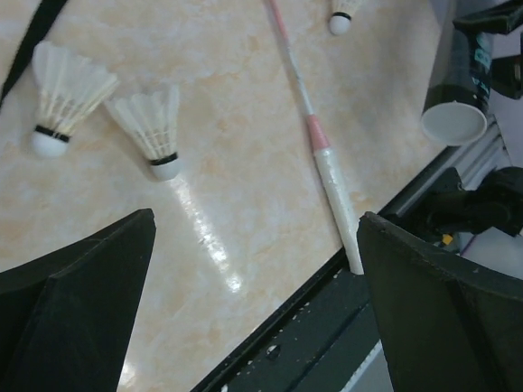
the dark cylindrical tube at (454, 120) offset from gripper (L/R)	Right by 8.7 in
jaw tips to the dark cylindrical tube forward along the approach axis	8.5 in
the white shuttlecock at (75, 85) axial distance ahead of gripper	5.5 in
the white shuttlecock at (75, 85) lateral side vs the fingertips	Left
